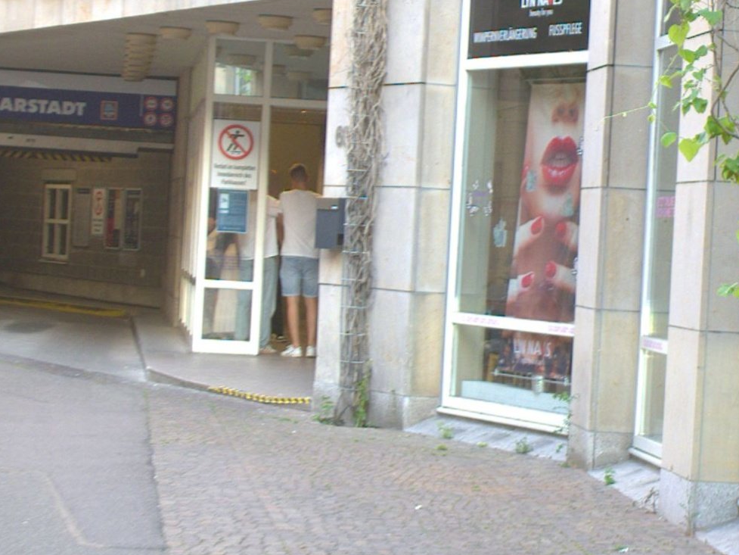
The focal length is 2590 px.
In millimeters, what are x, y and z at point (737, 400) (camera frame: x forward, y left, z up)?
(12908, -1833, -609)

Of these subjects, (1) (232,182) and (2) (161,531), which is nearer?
(2) (161,531)

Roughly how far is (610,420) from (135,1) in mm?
9477

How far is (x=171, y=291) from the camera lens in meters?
36.1

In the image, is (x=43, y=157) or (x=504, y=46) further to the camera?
(x=43, y=157)

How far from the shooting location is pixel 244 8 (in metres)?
22.5

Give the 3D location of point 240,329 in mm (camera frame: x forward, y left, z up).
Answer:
(27576, 1369, -552)

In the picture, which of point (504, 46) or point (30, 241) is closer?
point (504, 46)

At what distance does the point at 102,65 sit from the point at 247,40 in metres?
7.70

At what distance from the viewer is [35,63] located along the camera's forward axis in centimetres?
3274

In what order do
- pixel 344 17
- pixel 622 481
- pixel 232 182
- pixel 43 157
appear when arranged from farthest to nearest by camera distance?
pixel 43 157 > pixel 232 182 > pixel 344 17 > pixel 622 481

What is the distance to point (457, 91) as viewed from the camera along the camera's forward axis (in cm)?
1864

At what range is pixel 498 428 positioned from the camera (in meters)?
18.0

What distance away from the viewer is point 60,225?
131 ft

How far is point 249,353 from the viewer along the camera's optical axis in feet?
81.0

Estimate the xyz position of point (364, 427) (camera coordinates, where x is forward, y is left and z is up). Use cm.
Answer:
(1851, 3, -106)

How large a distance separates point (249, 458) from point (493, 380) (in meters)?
3.25

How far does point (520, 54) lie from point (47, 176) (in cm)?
2348

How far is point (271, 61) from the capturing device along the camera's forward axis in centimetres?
2536

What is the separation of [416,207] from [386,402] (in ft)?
4.85

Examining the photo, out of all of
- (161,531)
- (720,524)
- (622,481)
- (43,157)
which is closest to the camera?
(161,531)

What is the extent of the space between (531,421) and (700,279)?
4.49 m

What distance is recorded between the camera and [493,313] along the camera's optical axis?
60.0 ft
